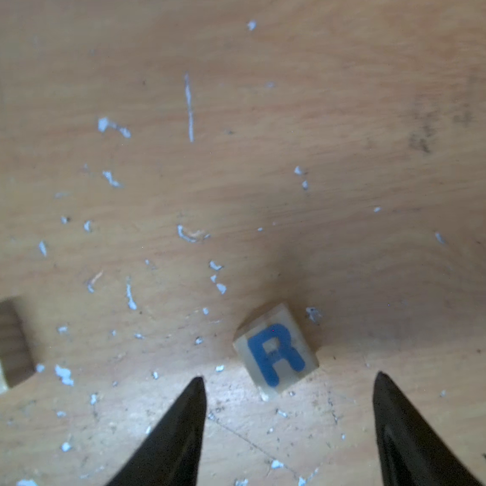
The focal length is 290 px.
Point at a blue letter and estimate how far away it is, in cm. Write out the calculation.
Location: (265, 359)
Opposite edges: (257, 364), (291, 346)
Size in pixels = √((291 - 257)² + (364 - 346)²) = 38 px
Physical size ≈ 1.7 cm
Distance from the camera = focal length · physical size / size in pixels = 290 · 1.7 / 38 = 13.0 cm
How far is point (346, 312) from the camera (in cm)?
14.4
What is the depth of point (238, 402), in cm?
13.9
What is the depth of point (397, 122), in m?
0.148
